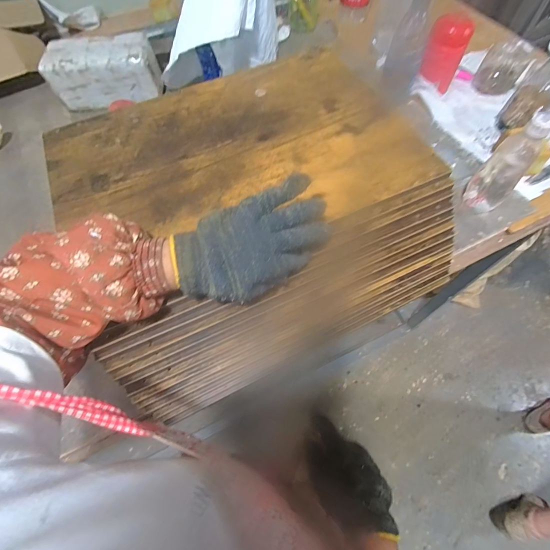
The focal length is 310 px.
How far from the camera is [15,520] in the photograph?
0.17 metres

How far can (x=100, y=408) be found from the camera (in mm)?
252

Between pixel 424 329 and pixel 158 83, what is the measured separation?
1.29m

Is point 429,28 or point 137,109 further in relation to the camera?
point 429,28

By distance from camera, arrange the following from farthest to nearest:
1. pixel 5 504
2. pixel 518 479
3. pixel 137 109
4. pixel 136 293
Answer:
pixel 518 479 → pixel 137 109 → pixel 136 293 → pixel 5 504

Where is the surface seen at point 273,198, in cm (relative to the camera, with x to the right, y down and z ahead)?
(-0.1, -7.7, 30.9)

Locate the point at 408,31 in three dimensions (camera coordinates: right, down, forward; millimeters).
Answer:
(255, -466, 585)

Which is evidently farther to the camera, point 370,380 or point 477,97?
point 370,380

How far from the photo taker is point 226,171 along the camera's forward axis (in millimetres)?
400

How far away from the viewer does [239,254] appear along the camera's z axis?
293mm

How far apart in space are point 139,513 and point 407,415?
121.9 cm

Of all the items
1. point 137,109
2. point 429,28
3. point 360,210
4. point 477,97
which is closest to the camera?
point 360,210

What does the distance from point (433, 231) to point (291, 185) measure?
229 millimetres

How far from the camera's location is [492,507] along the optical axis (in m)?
1.03

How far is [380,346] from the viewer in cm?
128.8

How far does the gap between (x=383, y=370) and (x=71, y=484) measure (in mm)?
1233

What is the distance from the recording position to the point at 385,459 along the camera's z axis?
1.11 m

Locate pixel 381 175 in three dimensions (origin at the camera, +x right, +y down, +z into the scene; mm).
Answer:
(135, -126, 387)

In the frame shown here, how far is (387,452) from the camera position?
1.12 meters

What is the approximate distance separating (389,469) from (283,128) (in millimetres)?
1194

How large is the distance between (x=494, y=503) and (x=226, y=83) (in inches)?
57.60

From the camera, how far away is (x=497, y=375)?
122.8 cm

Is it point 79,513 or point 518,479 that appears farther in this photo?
point 518,479
